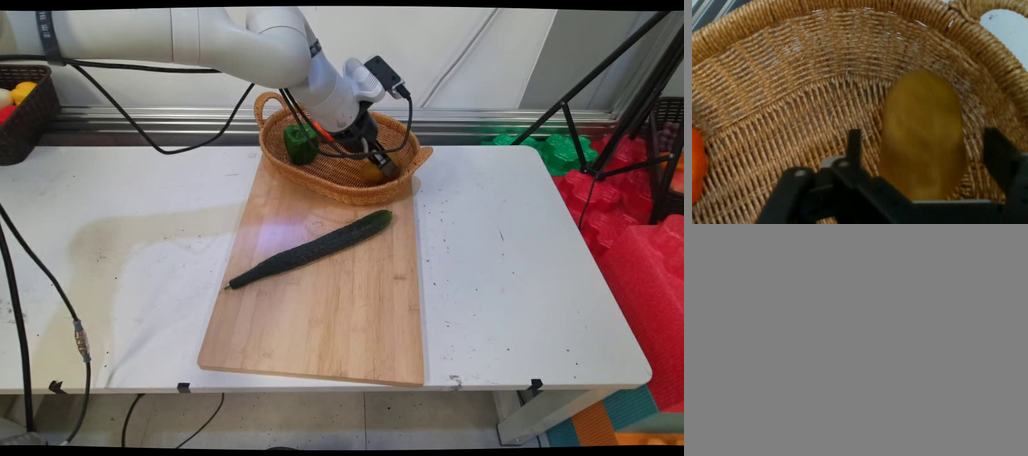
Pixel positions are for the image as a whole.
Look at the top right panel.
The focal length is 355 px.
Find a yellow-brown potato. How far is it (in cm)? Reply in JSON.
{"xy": [922, 132], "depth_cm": 24.7}
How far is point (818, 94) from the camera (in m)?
0.294
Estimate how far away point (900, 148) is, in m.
0.248
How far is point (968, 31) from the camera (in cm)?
22.6
